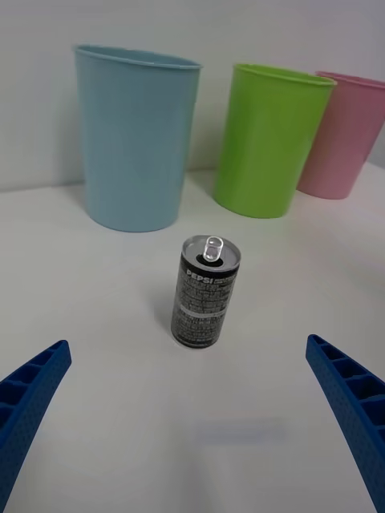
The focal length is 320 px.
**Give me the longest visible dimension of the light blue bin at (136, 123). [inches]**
approx. 10.4 in

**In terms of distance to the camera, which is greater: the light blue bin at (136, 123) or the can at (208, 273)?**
the light blue bin

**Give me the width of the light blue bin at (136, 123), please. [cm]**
approx. 14.1 cm

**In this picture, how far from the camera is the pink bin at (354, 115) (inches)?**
approx. 22.6 in

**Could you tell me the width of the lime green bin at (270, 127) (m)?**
approx. 0.142 m

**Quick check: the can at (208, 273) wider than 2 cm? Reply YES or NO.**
YES

